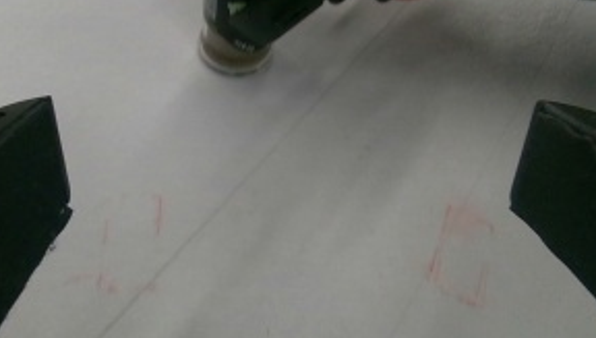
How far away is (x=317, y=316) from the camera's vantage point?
0.625ft

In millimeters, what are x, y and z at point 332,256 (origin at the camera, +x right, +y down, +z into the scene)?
(15, 39, 204)

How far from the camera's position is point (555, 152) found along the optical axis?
8.1 centimetres

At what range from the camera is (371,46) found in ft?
0.895

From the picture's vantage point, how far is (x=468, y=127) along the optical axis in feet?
0.841

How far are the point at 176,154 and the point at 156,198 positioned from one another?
0.024 meters

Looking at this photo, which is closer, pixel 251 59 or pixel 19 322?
pixel 19 322

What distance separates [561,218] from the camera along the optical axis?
0.081 m

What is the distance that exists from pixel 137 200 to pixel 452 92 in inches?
7.27

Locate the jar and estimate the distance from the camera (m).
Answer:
[239,21], 0.204 m

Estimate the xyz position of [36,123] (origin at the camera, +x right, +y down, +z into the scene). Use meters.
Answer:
(-0.045, -0.008, 0.073)

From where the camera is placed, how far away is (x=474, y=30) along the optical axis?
0.297 meters

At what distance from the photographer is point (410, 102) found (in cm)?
25.7

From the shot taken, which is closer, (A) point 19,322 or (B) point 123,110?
(A) point 19,322

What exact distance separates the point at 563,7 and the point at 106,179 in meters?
0.325

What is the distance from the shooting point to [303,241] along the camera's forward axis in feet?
0.672

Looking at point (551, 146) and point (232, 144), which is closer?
point (551, 146)

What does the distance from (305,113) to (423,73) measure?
80 millimetres
